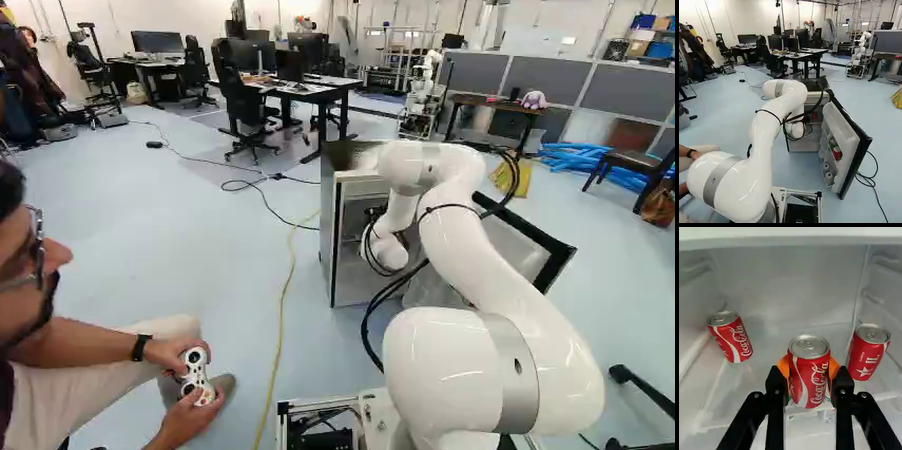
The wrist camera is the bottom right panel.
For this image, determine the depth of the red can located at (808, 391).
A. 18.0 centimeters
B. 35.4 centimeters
A. 18.0 centimeters
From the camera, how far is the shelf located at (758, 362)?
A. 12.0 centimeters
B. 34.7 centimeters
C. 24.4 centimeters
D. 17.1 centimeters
B. 34.7 centimeters
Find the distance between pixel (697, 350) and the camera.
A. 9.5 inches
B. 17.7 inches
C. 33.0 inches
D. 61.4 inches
A. 9.5 inches
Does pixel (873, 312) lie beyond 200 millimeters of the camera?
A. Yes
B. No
A. Yes
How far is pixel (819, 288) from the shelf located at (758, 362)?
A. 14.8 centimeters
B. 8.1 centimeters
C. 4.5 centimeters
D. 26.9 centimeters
D. 26.9 centimeters
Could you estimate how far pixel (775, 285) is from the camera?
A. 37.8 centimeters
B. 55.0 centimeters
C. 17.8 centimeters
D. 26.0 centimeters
A. 37.8 centimeters
